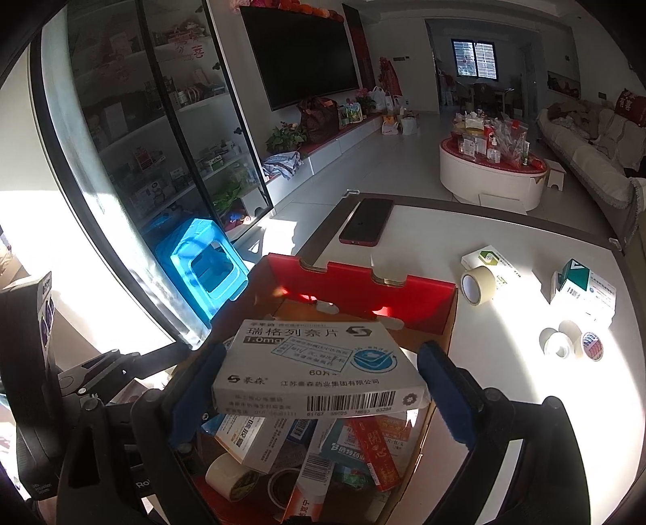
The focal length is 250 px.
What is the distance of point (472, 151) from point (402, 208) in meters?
1.020

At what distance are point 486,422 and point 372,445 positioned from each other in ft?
0.405

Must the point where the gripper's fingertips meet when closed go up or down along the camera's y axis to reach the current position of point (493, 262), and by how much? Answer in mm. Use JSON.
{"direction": "up", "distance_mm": 53}

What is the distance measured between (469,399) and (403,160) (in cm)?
237.8

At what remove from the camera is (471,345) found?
25.7 centimetres

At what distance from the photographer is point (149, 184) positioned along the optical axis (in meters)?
0.998

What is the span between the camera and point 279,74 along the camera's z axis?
158.5 cm

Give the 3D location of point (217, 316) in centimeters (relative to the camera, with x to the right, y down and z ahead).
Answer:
(-12.1, 5.1, 26.9)

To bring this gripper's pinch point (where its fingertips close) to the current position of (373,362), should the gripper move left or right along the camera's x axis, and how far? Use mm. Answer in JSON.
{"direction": "right", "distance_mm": 21}

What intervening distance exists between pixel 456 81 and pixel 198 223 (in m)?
6.133

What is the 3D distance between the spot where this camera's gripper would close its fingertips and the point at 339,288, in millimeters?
174

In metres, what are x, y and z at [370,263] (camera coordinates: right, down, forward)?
(0.078, -0.015, 0.397)

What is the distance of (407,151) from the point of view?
2.249m

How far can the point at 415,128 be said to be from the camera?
2.790 m

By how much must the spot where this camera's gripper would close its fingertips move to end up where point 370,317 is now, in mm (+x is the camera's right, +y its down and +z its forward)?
(61, 20, 182)

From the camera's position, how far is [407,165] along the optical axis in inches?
77.36

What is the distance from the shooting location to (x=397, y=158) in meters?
2.123

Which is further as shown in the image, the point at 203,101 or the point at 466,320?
the point at 203,101

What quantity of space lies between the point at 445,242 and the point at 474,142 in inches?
43.71

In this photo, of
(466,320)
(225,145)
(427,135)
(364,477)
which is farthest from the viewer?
(427,135)

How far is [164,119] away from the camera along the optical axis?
0.921 m

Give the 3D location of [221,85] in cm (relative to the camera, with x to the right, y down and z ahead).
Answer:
(-61.2, -114.3, 110.7)

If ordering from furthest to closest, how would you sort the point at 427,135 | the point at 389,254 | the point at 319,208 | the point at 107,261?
the point at 427,135 > the point at 319,208 > the point at 107,261 > the point at 389,254

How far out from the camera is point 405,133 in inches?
110.58

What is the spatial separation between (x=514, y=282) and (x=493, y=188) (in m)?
1.142

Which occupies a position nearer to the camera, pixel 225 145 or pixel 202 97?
pixel 202 97

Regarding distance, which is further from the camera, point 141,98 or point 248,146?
point 248,146
